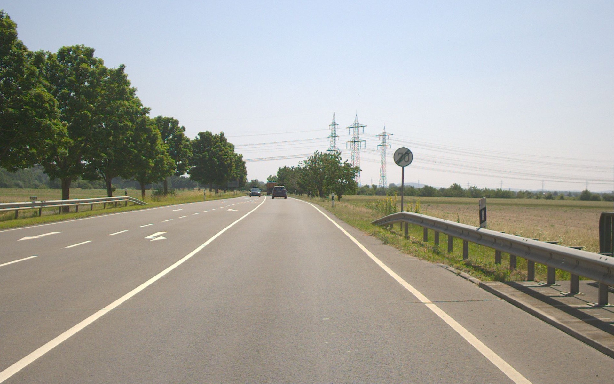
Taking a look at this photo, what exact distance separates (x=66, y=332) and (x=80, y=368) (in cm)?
213

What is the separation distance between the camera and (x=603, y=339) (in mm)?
10109

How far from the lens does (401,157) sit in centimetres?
3354

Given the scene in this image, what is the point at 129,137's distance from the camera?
76.9 m

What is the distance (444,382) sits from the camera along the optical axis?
8.21 metres

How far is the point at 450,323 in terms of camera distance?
1168 centimetres

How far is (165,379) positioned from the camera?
8334 millimetres

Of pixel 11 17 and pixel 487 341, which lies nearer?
pixel 487 341

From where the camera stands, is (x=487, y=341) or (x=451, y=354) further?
(x=487, y=341)

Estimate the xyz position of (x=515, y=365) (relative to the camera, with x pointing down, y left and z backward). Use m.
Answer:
(1.45, -1.73, -9.02)

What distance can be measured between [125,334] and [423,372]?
3.51m

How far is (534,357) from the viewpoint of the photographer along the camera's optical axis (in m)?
9.50

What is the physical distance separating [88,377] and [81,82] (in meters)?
54.9

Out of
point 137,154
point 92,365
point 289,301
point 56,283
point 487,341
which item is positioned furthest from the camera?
point 137,154

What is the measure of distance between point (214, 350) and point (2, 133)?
39675mm

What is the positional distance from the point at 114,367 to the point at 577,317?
5323mm

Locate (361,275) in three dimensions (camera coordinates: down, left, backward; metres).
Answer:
(1.43, -0.92, -18.02)

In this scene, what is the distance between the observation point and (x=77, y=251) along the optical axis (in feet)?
79.9

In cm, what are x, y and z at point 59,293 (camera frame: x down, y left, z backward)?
(143, 335, -1494)

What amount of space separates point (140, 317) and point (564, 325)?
15.0ft

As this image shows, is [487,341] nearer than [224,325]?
Yes

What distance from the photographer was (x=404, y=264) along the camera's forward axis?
67.9 feet

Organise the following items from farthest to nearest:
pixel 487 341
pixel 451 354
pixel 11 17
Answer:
pixel 11 17 → pixel 487 341 → pixel 451 354
